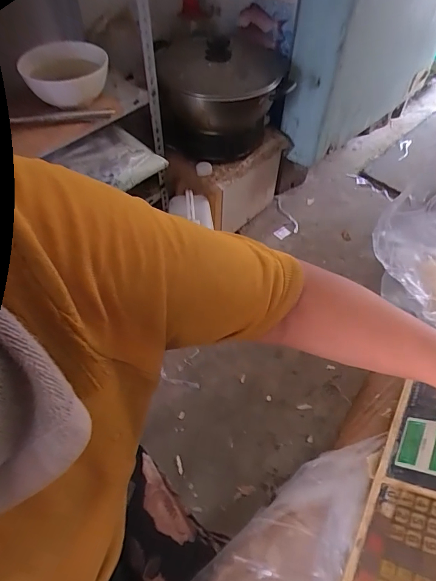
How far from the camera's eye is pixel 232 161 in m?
1.117

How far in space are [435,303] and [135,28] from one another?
0.896 metres

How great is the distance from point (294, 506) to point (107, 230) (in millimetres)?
401

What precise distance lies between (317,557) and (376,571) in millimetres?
60

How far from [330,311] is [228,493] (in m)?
0.720

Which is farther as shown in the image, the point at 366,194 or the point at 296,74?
the point at 366,194

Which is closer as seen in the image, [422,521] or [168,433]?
[422,521]

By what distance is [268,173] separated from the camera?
1261 mm

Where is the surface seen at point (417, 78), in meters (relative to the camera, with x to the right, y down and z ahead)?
(0.762, -0.811, 1.505)

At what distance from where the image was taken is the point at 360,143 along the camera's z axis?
1.743 meters

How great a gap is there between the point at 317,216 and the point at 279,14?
0.652 meters

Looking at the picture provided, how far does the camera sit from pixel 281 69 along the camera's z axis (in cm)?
111.7

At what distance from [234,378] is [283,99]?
0.809 metres

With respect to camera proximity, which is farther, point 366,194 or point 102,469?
point 366,194

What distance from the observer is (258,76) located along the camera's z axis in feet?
3.327

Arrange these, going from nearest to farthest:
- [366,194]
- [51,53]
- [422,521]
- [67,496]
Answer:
[67,496] → [422,521] → [51,53] → [366,194]

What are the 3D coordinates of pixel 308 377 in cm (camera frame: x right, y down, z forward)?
(24.0, 23.2, 104.8)

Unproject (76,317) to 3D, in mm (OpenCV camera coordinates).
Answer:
(-74, 14, 206)

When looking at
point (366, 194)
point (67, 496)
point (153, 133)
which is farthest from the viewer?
point (366, 194)

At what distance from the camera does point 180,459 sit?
2.984 ft

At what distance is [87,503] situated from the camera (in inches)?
11.66

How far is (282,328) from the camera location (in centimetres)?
34.6

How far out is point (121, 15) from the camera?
0.922m
